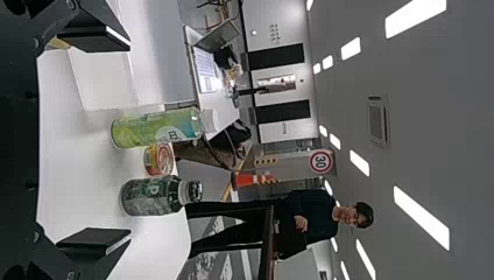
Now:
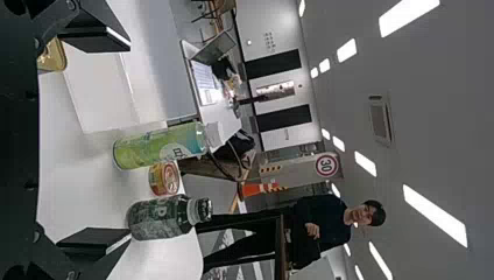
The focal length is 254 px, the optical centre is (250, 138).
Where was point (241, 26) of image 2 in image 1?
[247, 15]
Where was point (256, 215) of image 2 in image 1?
[247, 204]
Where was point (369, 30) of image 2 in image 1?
[374, 31]
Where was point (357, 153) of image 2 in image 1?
[352, 152]
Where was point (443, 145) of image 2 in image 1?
[436, 150]
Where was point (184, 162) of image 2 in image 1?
[180, 148]
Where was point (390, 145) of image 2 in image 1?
[386, 146]
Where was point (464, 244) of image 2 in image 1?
[446, 247]
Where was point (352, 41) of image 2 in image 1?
[357, 40]
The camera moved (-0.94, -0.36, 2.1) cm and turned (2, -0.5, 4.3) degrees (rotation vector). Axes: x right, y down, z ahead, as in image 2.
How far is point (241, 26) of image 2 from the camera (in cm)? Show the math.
Same point in image 1: (247, 15)
Lens distortion: small
Corrected for the turn = (247, 15) rotated by (-2, 0.5, -4.3) degrees = (241, 26)
Shift in x = 241 - 241 = 0 px, too small to triangulate
Depth by eye ≈ 769.4 cm
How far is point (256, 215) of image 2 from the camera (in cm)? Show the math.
Same point in image 1: (247, 204)
Lens distortion: small
Corrected for the turn = (247, 204) rotated by (-2, 0.5, -4.3) degrees = (255, 214)
Shift in x = 255 - 256 = -1 px, too small to triangulate
Depth by eye ≈ 209.5 cm
